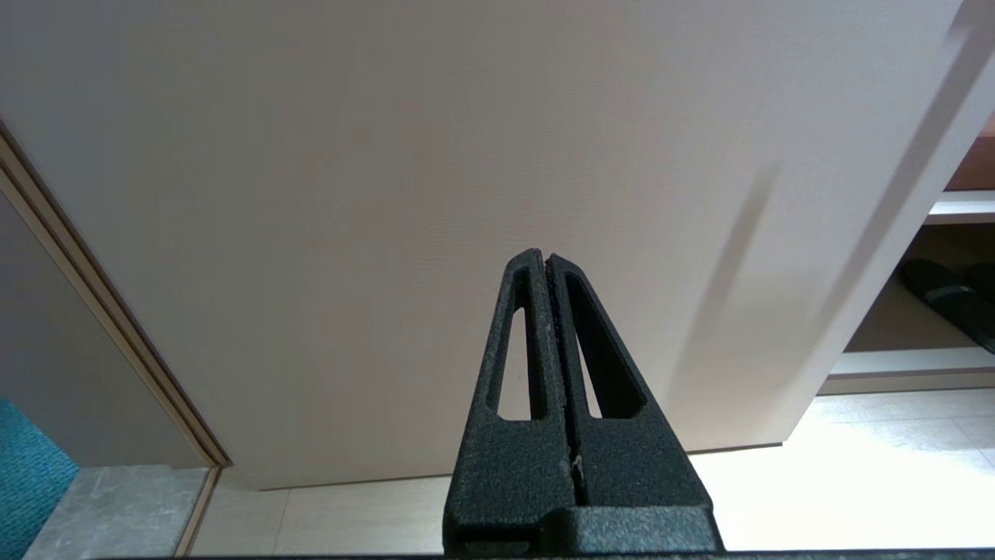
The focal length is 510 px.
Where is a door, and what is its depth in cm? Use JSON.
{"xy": [435, 155], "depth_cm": 49.1}
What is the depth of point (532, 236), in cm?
56.5
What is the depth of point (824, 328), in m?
0.718
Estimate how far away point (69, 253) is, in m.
0.533
